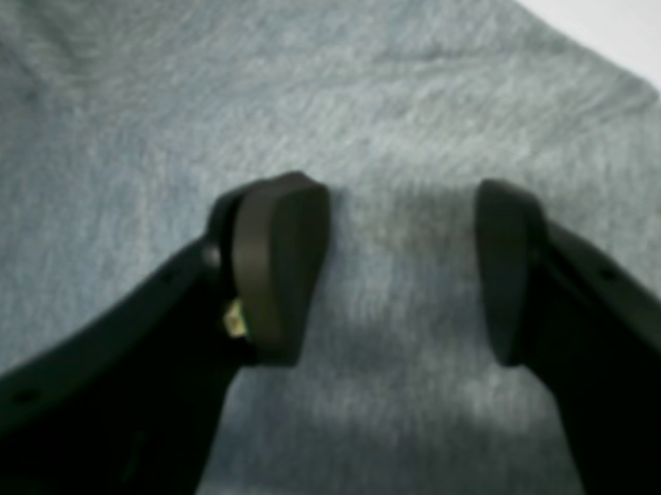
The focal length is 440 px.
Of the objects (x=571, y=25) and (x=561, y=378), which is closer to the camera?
(x=561, y=378)

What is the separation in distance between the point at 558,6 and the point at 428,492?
0.149 m

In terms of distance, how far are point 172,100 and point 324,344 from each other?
0.110 meters

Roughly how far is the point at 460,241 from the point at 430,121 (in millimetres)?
39

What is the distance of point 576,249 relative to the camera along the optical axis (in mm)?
78

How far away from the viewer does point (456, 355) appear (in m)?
0.122

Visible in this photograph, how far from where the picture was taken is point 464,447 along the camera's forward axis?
0.117 metres

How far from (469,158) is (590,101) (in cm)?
3.8

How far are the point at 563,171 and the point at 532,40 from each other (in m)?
0.042

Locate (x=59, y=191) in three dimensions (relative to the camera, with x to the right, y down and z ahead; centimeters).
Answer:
(-10.4, -2.2, 18.8)

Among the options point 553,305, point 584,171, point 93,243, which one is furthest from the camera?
point 93,243

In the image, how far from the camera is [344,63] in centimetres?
15.0

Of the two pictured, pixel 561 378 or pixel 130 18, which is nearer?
pixel 561 378

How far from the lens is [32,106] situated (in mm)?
201

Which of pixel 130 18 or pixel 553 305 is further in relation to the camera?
pixel 130 18

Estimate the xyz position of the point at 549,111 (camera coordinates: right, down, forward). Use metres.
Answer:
(0.064, -0.040, 0.121)

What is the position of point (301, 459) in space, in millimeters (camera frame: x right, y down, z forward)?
(-8, 62, 134)

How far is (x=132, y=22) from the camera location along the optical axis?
0.189 metres

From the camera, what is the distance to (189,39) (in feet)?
0.583

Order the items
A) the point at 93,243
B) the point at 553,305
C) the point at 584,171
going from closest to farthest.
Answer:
1. the point at 553,305
2. the point at 584,171
3. the point at 93,243

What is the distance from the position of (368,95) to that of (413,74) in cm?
1.6

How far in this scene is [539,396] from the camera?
112 mm

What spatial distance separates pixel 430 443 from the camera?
0.121 meters
